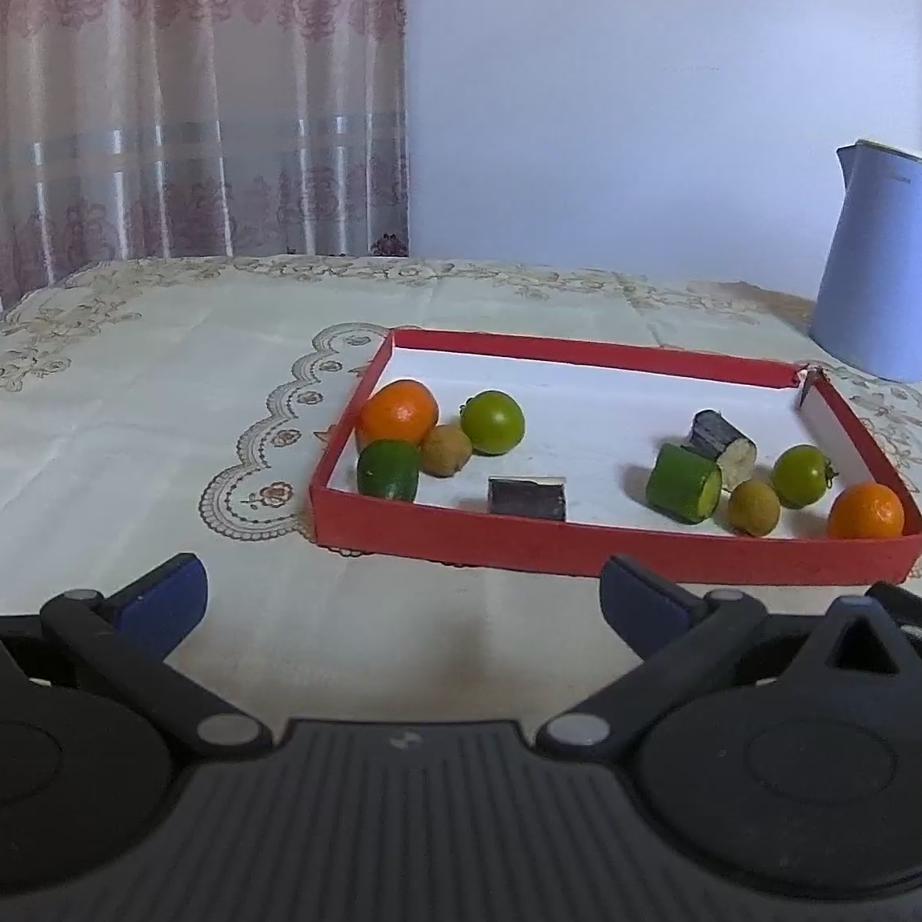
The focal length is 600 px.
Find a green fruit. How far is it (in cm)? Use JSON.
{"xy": [490, 417], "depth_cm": 32.1}
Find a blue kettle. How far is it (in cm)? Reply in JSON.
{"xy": [881, 312], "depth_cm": 44.4}
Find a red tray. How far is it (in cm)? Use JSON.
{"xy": [645, 395], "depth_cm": 39.3}
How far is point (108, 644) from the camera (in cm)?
7.6
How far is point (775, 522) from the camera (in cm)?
25.9
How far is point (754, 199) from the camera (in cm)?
97.5
